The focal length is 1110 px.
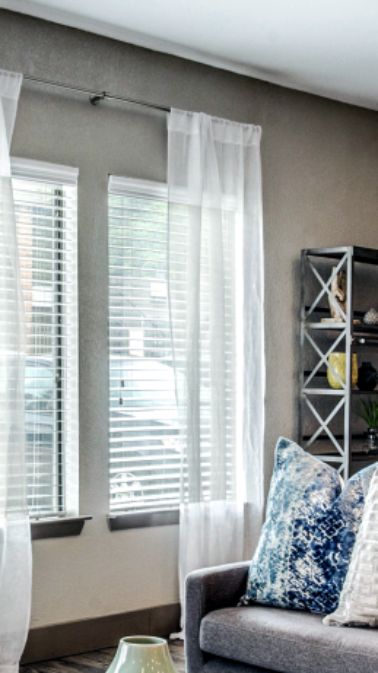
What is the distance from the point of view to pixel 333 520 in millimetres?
3487

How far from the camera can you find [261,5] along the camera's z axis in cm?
472

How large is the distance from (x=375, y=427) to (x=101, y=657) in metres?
2.02

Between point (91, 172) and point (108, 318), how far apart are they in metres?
0.65

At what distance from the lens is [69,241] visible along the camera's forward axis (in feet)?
16.1

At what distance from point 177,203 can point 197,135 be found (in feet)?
1.14

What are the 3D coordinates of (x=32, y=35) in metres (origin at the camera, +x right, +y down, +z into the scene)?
(-0.67, -1.27, 4.82)

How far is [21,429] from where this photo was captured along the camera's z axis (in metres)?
4.52

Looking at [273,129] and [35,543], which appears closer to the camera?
[35,543]

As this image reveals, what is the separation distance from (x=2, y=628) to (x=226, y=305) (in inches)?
74.3

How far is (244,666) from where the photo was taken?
3406 millimetres

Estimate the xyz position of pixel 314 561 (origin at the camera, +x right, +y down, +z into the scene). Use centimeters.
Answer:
(40, 71, 348)

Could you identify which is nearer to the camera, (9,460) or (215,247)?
(9,460)

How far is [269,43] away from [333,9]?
47 centimetres

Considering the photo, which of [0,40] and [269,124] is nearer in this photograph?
[0,40]

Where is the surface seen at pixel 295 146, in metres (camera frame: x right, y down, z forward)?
(0.56, -0.99, 5.88)

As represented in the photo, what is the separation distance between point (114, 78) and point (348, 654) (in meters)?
3.02

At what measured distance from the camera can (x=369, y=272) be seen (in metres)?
6.28

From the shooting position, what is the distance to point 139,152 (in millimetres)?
5189

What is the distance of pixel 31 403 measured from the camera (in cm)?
475

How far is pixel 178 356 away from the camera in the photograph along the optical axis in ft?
16.9
